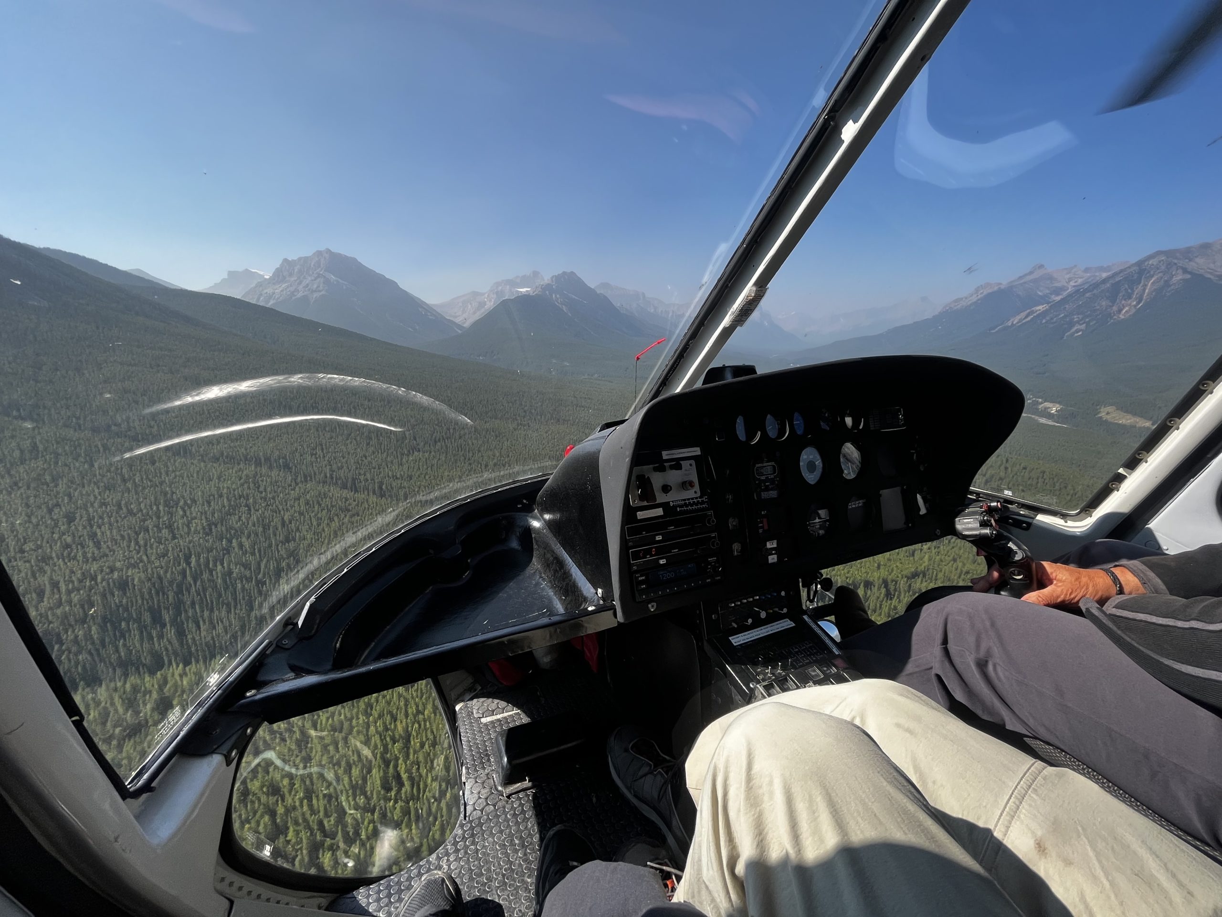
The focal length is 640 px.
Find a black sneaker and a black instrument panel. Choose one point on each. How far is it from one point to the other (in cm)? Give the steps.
Black sneaker: pixel (653, 786), depth ≈ 112.6 cm
Black instrument panel: pixel (795, 474), depth ≈ 127.6 cm
Offset across the image ≈ 62.1 cm
Depth offset = 127.6 - 112.6 = 15.0 cm
Total distance = √(offset across the image² + depth offset²) = √(62.1² + 15.0²) = 63.9 cm
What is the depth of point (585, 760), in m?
1.31
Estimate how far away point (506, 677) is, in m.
1.48
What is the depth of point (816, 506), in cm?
131.5
